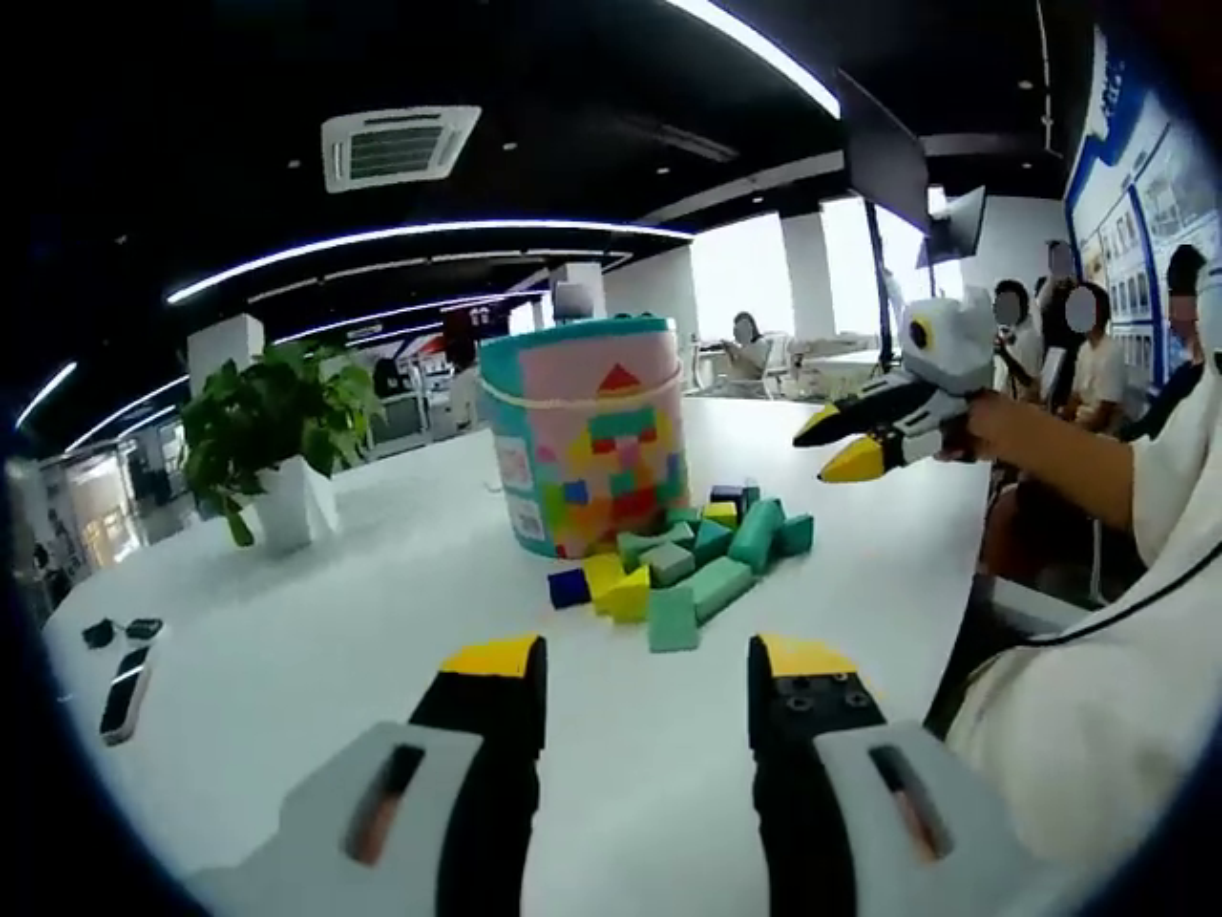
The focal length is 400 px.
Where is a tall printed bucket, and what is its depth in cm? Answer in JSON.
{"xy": [579, 405], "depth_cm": 31.5}
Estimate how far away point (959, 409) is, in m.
0.23
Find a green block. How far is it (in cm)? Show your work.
Position in the image: (673, 610)
Endpoints: (648, 620), (696, 616)
Size in the image = √((696 - 648)² + (620 - 616)²) = 48 px
True size ≈ 3.0 cm
Distance from the camera = focal length · true size / size in the image = 400 · 3.0 / 48 = 25.0 cm
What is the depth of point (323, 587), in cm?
32.4
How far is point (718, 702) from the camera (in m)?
0.18
